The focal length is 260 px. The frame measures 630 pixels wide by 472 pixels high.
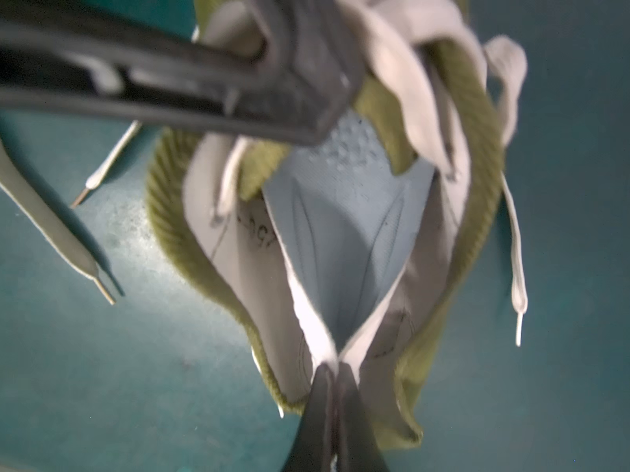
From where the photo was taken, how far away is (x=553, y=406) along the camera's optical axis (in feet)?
0.651

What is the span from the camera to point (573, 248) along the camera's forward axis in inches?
6.51

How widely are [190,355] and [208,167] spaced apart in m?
0.166

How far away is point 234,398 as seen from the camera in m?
0.192

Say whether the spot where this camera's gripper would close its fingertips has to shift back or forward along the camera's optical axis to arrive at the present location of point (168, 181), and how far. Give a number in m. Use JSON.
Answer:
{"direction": "back", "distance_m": 0.043}

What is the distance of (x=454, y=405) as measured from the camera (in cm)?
19.6

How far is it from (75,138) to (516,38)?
241mm

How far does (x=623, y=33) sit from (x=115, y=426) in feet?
1.286

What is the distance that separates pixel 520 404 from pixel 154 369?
26.7 centimetres

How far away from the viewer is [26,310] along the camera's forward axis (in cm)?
17.5

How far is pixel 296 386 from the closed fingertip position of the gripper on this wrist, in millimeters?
21

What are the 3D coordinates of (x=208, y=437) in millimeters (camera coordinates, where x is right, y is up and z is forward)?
(-79, -141, 203)

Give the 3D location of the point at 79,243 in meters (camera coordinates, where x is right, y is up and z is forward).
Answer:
(-0.140, -0.004, 0.162)

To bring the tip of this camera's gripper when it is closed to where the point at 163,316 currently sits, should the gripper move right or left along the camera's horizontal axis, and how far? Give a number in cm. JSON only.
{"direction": "left", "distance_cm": 10.1}

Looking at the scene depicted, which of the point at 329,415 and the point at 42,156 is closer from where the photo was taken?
the point at 329,415

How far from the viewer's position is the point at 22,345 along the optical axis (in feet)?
0.597

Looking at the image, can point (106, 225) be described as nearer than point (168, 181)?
No

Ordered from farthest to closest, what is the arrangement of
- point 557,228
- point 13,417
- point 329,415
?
point 13,417 > point 557,228 > point 329,415

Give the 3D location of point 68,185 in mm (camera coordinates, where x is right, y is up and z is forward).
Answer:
(-139, 27, 153)

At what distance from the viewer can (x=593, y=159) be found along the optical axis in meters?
0.151

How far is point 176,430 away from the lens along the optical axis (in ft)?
0.658

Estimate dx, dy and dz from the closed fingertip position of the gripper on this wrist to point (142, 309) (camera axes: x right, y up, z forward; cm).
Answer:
(-11.4, 0.6, 7.8)

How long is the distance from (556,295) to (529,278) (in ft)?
0.082

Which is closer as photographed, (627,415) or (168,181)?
(168,181)

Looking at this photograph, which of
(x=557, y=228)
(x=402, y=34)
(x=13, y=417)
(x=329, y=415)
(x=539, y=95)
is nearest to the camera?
(x=402, y=34)

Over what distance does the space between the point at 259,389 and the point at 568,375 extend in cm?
22.7

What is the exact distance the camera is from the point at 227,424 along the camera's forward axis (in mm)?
199
